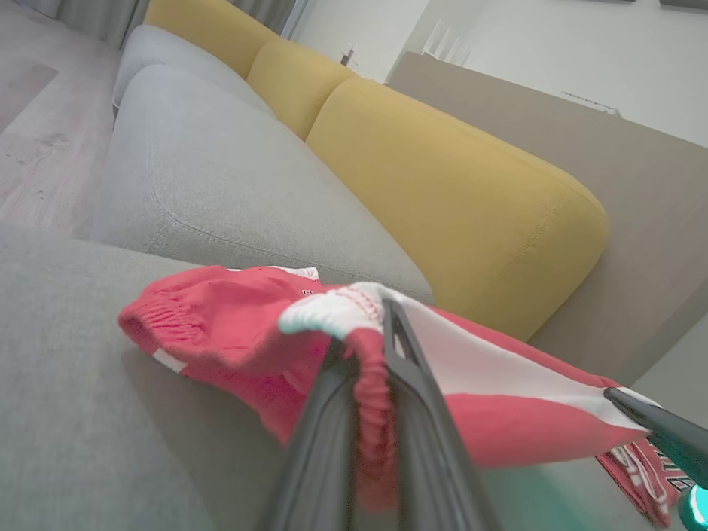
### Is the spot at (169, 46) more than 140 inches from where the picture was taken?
no

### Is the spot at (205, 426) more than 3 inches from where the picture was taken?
yes

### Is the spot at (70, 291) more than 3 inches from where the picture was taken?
yes

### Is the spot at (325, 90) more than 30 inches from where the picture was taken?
yes

